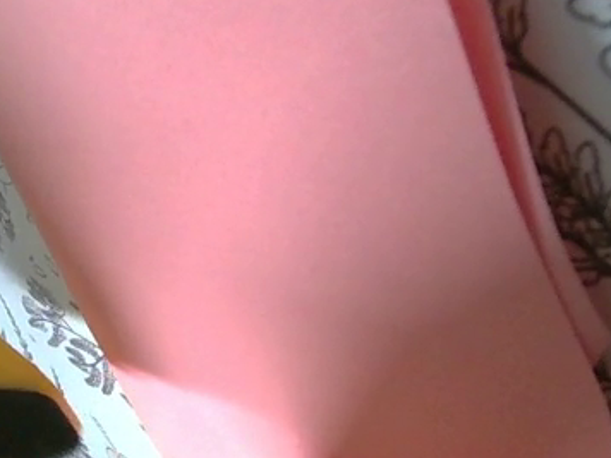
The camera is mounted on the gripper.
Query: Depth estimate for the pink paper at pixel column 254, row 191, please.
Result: ~0.070 metres
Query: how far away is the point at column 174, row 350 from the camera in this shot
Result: ~0.100 metres
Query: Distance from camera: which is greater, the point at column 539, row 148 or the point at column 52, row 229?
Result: the point at column 52, row 229
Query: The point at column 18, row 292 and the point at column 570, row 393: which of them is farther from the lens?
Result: the point at column 18, row 292
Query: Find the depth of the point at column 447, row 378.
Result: ~0.061 metres
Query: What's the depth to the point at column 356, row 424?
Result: ~0.073 metres
